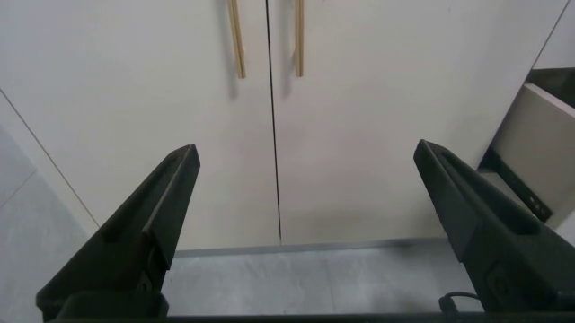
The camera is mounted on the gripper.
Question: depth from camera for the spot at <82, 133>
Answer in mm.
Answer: 431 mm

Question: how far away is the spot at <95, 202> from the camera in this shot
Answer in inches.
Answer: 20.7 in

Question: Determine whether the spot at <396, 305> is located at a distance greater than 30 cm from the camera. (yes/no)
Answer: yes

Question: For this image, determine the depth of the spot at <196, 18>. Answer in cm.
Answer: 33.5 cm

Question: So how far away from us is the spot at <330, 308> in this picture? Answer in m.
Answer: 0.663 m

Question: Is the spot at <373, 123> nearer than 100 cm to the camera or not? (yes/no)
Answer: yes

